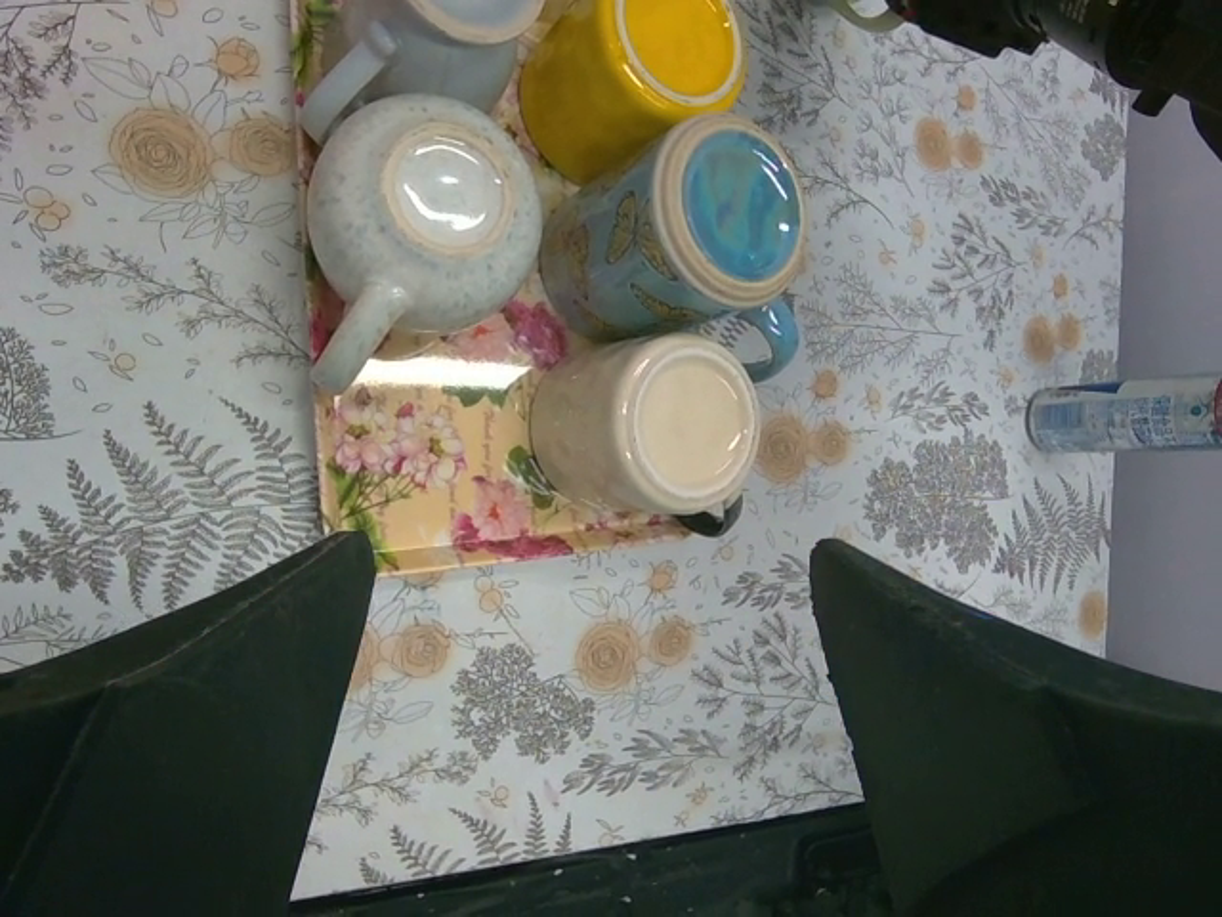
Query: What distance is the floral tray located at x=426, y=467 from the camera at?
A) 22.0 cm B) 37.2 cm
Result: B
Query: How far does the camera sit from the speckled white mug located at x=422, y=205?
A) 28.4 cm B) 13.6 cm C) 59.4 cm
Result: A
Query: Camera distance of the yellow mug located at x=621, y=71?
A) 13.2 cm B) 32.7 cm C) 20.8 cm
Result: B
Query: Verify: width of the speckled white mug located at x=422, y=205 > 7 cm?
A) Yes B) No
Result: A
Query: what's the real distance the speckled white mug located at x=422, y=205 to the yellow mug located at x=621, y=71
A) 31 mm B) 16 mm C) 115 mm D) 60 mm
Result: C
